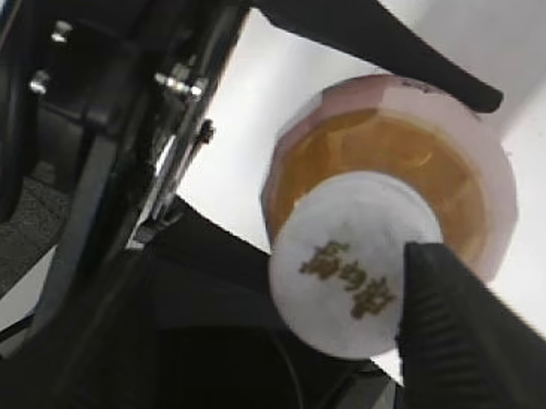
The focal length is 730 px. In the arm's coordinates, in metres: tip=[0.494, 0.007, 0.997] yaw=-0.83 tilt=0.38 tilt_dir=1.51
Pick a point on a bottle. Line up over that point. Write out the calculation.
Bottle: pixel (361, 191)
Where the gripper would land: (289, 290)
Offset right in the image ≈ 0.011 m
Offset up in the image ≈ 0.017 m
Image right, in the arm's axes = (cos(yaw), sin(yaw)) = (cos(-0.83), sin(-0.83)) = (0.675, -0.738)
Image up, in the arm's axes = (-sin(yaw), cos(yaw)) = (0.738, 0.675)
Move = offset right × image right + offset up × image up = 0.011 × (0.675, -0.738) + 0.017 × (0.738, 0.675) = (0.020, 0.003) m
Goal = tip + move = (0.494, 0.007) + (0.020, 0.003) = (0.514, 0.010) m
Length of the move = √(0.020² + 0.003²) = 0.02022 m
Already lined up (within 0.02 m)? 0.02022 ≥ 0.02, so no
